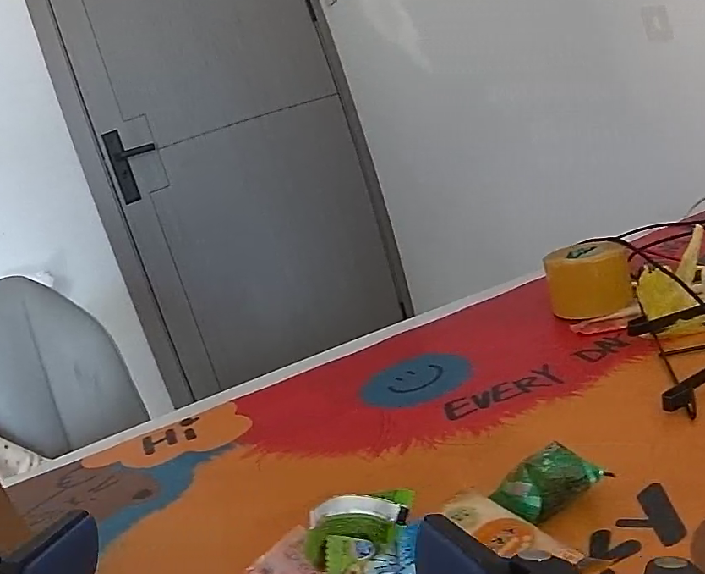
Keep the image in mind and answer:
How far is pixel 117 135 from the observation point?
5.709 ft

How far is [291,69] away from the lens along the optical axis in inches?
74.11

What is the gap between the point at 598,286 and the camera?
501mm

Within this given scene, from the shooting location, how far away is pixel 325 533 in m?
0.301

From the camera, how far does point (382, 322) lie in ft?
6.927

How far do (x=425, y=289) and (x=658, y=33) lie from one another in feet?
4.164

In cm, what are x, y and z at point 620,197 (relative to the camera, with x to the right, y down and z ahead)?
(44.6, -15.6, 98.0)

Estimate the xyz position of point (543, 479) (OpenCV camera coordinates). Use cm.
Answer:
(9.4, 8.9, 28.5)

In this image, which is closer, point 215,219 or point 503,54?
point 503,54

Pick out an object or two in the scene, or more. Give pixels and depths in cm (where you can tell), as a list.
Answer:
- green packet [547, 479]: 28.4 cm
- yellow tape roll [589, 280]: 50.3 cm
- beige packet [492, 527]

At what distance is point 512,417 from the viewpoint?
399 mm

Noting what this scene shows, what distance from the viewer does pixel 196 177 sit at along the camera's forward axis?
183.9 cm

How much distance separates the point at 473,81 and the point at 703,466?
3.648 ft

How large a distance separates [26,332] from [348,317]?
4.166 ft

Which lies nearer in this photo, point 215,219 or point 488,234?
point 488,234

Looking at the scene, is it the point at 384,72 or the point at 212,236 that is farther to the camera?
the point at 212,236

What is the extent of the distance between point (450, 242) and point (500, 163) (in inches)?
15.98

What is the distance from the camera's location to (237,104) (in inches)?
72.60
